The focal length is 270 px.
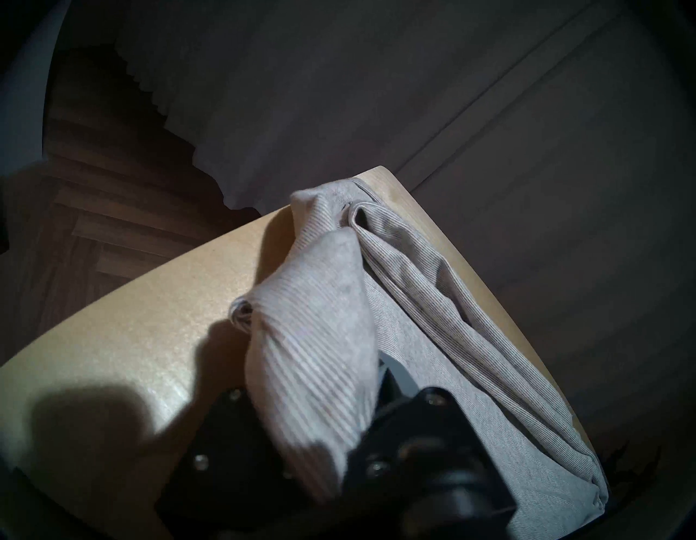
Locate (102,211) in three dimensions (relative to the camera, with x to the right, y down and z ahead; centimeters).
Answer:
(-81.0, -19.3, 77.6)

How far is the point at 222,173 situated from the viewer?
44.23 inches

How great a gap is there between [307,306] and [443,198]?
840 mm

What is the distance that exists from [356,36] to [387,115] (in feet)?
0.813

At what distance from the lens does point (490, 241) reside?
821 mm

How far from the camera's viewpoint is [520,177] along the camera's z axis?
703 millimetres

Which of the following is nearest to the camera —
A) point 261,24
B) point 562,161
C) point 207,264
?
point 207,264

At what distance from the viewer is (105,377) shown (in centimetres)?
7.4

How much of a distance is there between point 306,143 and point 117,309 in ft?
3.063

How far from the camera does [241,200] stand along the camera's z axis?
1.156 meters

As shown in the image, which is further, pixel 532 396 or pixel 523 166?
pixel 523 166

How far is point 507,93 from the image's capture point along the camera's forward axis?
24.24 inches

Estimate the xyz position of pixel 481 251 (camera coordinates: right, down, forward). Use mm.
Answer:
(461, -55, 845)

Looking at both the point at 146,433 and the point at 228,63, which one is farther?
the point at 228,63

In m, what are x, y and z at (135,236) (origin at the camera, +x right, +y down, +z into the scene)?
(-0.702, -0.109, 0.825)

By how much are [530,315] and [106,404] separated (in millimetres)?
1095

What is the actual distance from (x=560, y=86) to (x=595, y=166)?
23.9cm

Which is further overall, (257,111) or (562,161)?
(257,111)

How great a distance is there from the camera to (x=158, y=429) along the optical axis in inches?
3.00

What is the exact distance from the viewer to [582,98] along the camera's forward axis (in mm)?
537

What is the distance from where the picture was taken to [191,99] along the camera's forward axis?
3.300ft

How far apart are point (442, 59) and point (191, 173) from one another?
1.079 metres

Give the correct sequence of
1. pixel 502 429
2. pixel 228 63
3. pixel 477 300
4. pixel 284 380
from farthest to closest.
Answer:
pixel 228 63 > pixel 477 300 > pixel 502 429 > pixel 284 380
